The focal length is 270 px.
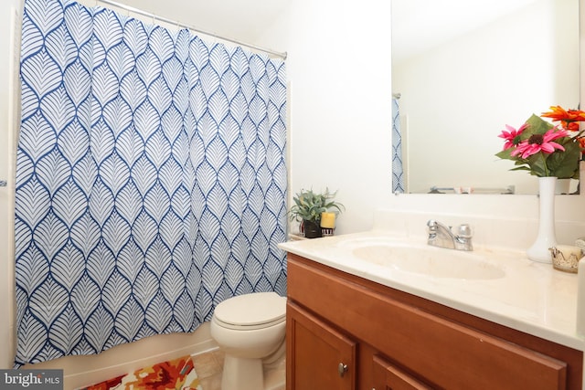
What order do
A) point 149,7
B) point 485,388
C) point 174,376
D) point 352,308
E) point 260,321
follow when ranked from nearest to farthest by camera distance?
1. point 485,388
2. point 352,308
3. point 260,321
4. point 174,376
5. point 149,7

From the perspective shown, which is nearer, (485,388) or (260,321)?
(485,388)

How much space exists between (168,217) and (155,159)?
0.32 m

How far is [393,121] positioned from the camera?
4.13ft

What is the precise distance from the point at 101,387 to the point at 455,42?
7.37 ft

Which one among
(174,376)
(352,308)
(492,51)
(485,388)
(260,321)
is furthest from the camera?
(174,376)

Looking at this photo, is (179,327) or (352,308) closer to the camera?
(352,308)

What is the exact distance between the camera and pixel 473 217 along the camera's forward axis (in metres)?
0.98

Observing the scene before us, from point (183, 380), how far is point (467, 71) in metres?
1.93

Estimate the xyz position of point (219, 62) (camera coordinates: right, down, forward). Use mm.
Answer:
(-438, -798, 1639)

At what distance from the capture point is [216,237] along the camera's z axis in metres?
1.62

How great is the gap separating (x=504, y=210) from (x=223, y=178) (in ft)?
4.44

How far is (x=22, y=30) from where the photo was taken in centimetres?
119

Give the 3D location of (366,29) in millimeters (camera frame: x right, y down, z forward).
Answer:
(377, -836, 1375)

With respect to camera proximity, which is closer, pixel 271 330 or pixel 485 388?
pixel 485 388

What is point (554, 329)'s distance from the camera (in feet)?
1.30

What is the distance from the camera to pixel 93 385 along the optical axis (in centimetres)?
139

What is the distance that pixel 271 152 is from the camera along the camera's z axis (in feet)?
5.96

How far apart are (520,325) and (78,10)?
1954 mm

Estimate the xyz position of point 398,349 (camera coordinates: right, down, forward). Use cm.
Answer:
(24, 34, 61)

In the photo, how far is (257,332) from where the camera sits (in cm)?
118

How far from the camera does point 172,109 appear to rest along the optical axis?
4.93 feet

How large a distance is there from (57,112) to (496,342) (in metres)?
1.75
